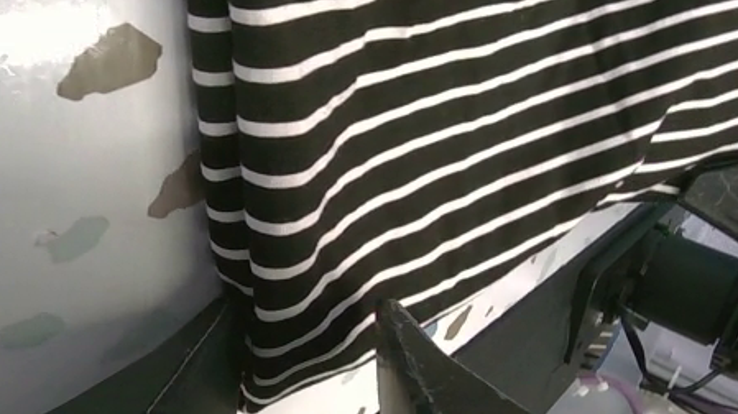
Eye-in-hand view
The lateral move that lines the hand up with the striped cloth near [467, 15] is 1.6 inches right.
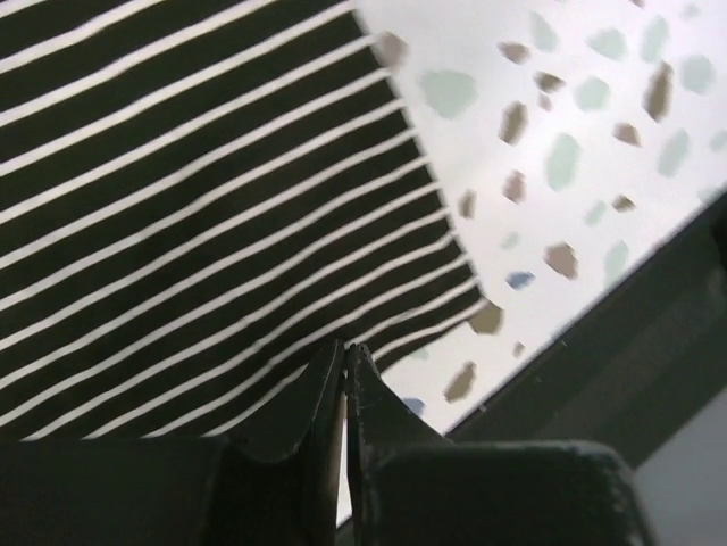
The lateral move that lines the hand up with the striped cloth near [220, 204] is 1.4 inches left.
